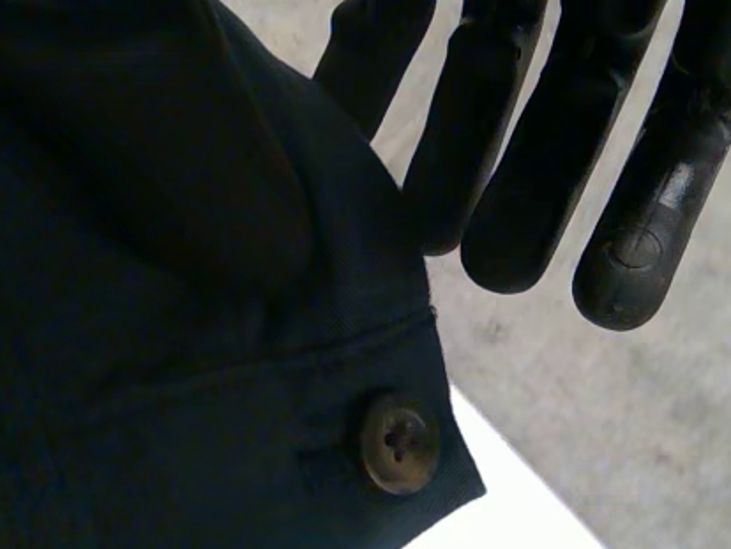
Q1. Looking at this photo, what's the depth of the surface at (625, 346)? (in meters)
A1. around 0.650 meters

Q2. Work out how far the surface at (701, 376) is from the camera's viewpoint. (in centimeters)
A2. around 62.4 centimeters

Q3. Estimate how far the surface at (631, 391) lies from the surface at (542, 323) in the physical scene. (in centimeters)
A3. around 10.6 centimeters

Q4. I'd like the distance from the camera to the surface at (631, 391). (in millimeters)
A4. around 652 millimeters

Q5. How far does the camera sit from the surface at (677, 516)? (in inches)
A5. around 25.3 inches

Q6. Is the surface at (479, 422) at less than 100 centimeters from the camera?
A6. yes

